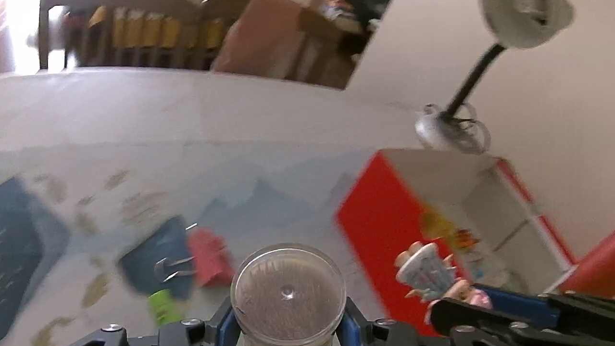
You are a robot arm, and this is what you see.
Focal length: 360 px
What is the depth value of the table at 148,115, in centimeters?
43.1
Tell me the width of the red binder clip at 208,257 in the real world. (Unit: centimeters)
3.4
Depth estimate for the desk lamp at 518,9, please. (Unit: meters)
0.390
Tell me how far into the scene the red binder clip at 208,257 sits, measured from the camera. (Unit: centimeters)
30.6
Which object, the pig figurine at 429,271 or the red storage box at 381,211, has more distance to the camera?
red storage box
